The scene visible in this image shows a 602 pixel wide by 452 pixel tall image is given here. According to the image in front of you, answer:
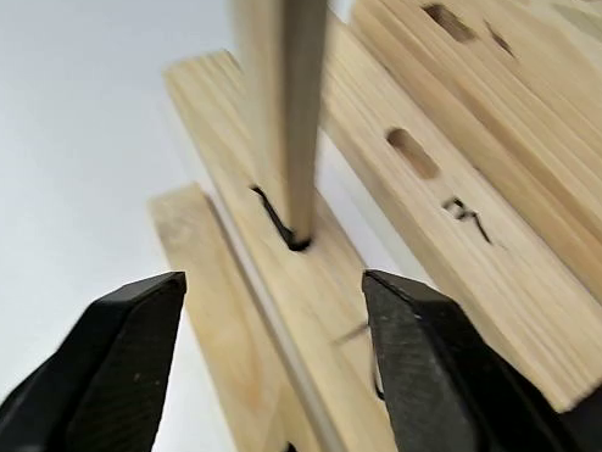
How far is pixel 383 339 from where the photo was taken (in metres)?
0.09

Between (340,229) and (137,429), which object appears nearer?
(137,429)

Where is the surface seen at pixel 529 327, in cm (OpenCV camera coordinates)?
(8.0, 3.6, 13.3)

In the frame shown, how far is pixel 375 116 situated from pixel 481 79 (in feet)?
0.19

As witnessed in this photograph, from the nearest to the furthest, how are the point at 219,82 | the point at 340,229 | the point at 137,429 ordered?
the point at 137,429, the point at 340,229, the point at 219,82

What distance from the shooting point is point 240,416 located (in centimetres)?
11.2

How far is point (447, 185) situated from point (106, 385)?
0.15m

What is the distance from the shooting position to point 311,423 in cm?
11.3

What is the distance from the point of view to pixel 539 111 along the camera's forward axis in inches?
7.35

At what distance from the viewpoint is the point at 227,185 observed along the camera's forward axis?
155 millimetres

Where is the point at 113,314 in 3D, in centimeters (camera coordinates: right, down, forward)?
(-3.5, 1.7, 6.6)

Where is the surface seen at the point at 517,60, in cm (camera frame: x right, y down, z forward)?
(11.2, -8.6, 20.8)

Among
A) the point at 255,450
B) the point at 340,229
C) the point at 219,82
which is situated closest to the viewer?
the point at 255,450

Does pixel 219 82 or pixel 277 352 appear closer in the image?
pixel 277 352

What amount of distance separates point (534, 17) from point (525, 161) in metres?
0.11

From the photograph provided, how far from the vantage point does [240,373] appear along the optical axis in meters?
0.12

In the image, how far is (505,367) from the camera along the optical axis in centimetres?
6.1

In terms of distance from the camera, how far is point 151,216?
0.506ft

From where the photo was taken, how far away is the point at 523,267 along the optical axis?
0.15m

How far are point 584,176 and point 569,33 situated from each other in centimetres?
10.8

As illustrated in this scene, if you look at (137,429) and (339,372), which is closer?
(137,429)

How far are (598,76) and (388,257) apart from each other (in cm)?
15.0

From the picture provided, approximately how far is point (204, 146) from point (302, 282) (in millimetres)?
79
